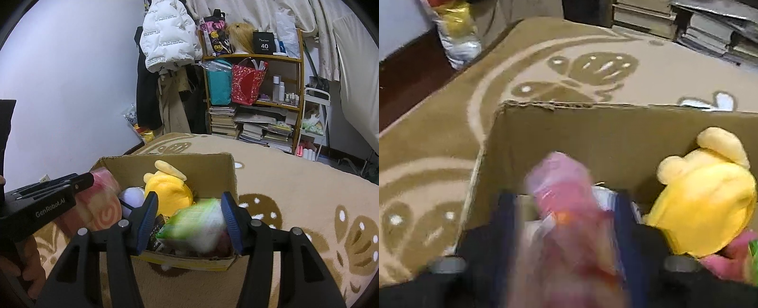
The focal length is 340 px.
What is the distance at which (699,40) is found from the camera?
1021 millimetres

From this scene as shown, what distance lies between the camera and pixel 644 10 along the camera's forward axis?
101.0 centimetres

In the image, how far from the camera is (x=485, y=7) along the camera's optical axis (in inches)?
39.05

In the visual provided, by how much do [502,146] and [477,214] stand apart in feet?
0.194

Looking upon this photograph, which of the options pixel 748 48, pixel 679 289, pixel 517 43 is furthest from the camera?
pixel 748 48

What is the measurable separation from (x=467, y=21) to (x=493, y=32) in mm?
95

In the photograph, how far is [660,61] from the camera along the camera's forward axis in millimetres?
456

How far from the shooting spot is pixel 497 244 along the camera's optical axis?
3.70 inches

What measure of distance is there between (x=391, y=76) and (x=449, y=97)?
0.855 metres

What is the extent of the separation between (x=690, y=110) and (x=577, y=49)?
0.319 meters

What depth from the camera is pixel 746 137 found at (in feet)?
0.708

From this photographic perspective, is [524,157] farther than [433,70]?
No

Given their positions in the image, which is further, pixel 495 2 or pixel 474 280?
pixel 495 2

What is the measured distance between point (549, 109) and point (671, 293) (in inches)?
5.66

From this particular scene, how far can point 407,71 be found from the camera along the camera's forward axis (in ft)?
3.719

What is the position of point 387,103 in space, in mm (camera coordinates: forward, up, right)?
(1085, 164, -639)

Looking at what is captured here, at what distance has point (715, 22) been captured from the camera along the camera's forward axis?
969 mm

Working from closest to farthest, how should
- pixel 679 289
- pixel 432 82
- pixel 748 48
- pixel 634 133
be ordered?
pixel 679 289 < pixel 634 133 < pixel 748 48 < pixel 432 82

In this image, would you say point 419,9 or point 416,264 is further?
point 419,9

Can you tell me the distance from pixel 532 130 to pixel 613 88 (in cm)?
21.6

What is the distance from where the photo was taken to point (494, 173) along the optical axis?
0.200m

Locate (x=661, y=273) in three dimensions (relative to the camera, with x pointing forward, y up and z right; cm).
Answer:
(8.2, -3.1, 2.3)

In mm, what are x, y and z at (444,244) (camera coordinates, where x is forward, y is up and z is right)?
(270, -77, -103)
